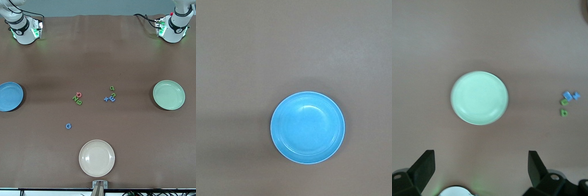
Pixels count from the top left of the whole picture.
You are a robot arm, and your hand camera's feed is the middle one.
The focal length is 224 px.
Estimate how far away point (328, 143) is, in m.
0.618
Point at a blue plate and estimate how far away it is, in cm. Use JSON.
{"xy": [308, 127], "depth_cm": 61.5}
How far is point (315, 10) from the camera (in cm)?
56.2
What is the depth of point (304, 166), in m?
0.641
